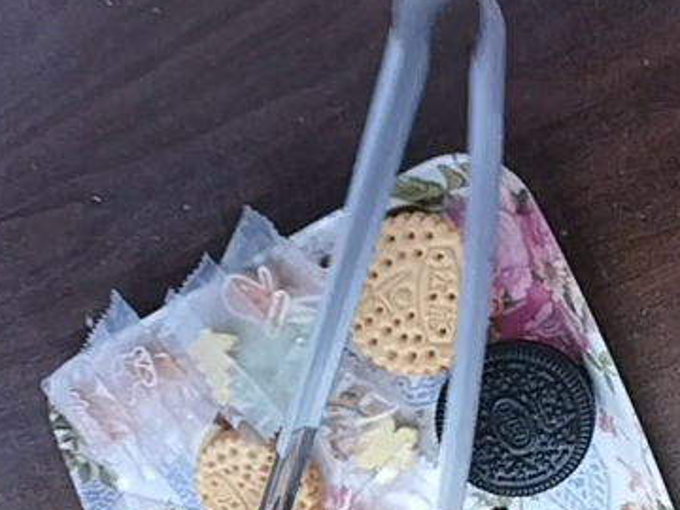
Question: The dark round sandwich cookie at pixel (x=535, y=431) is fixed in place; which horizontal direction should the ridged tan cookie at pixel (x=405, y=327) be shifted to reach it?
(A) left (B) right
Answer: B

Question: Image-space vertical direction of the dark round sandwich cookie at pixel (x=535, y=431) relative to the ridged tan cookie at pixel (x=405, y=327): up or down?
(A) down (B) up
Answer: A

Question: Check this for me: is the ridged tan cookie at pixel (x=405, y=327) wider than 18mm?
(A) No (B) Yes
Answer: B

